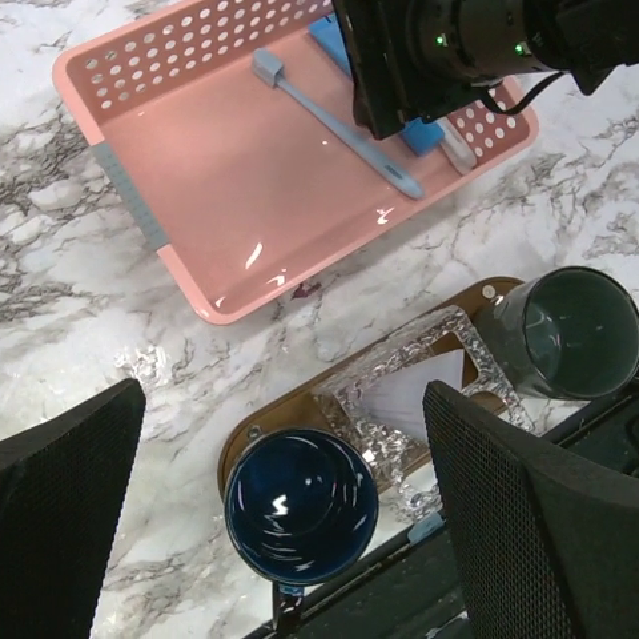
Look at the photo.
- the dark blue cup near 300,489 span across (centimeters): 8.7
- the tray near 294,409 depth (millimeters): 390
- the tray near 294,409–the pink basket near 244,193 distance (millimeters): 181
